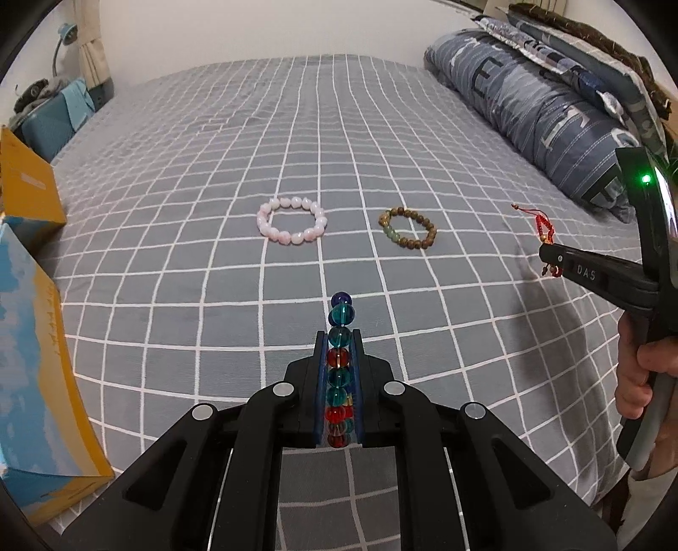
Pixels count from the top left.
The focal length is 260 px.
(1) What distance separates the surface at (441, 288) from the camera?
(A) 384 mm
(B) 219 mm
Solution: (B) 219 mm
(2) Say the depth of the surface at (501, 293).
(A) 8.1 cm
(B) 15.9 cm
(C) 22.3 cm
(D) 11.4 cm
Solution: (C) 22.3 cm
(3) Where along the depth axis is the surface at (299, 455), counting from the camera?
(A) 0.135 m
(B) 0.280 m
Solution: (A) 0.135 m
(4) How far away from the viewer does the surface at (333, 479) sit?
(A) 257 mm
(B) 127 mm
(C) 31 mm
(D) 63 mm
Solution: (B) 127 mm
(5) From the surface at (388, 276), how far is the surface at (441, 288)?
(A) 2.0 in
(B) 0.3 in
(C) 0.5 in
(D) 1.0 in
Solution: (A) 2.0 in
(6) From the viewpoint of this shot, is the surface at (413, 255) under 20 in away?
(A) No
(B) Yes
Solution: (B) Yes
